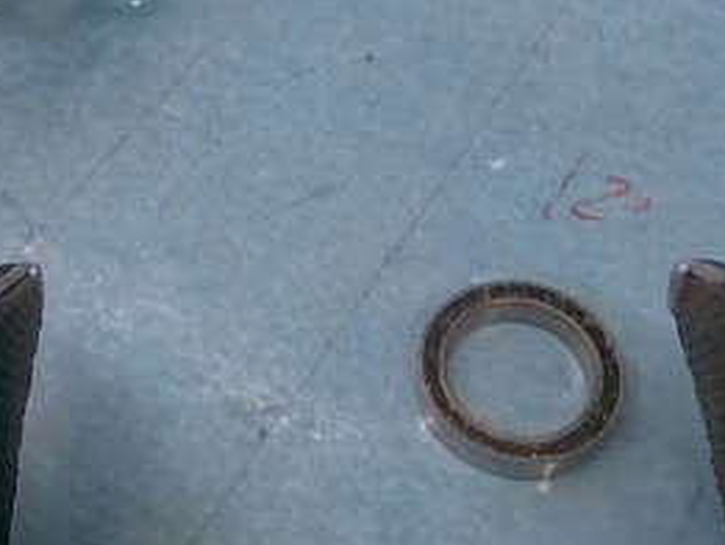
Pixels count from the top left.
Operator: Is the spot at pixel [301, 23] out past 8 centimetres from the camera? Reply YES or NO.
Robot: YES.
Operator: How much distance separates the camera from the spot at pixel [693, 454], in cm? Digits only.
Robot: 12.1
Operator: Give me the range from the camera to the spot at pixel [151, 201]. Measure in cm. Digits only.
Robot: 13.3
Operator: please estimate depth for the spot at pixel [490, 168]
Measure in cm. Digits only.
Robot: 14.1
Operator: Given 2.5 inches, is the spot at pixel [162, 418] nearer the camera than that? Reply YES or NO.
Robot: NO.
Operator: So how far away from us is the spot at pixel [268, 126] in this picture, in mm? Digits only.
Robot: 141
